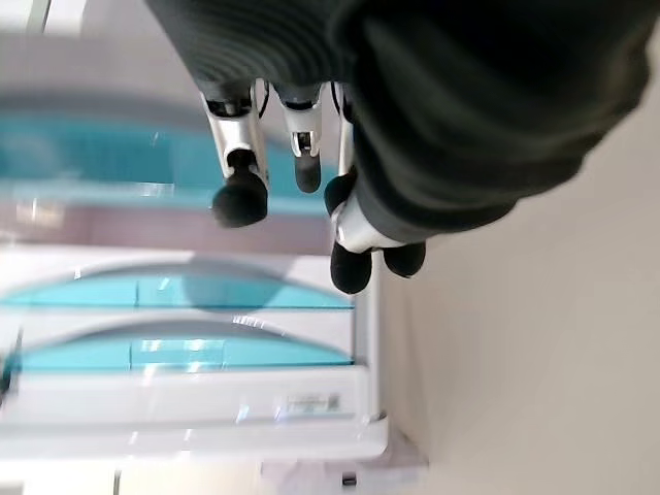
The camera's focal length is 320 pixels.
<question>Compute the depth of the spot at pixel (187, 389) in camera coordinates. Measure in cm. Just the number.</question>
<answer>34.5</answer>
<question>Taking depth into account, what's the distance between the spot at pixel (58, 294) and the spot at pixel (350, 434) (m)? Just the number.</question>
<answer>0.351</answer>
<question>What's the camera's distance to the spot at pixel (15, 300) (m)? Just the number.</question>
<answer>0.343</answer>
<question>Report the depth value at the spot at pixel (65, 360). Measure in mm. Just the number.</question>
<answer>335</answer>
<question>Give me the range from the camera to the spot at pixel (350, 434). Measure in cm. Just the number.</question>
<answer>35.5</answer>
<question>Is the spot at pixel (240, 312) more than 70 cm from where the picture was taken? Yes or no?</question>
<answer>no</answer>
